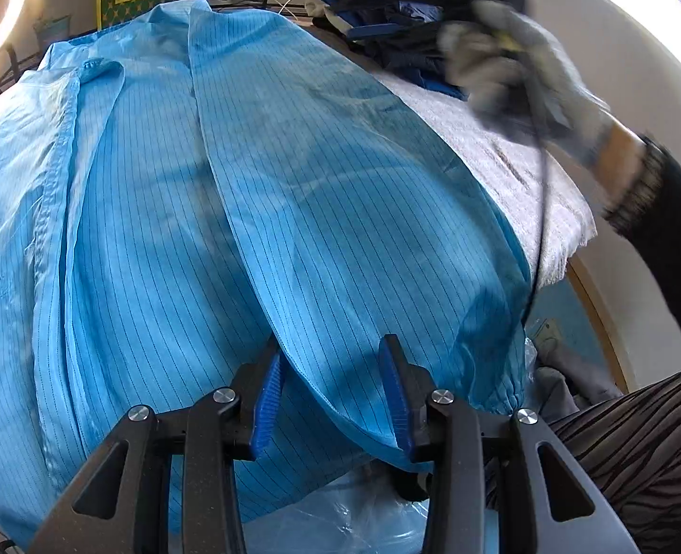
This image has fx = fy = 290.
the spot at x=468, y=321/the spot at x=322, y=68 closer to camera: spot at x=468, y=321
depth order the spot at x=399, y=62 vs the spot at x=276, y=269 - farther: spot at x=399, y=62
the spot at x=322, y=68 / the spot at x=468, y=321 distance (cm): 25.5
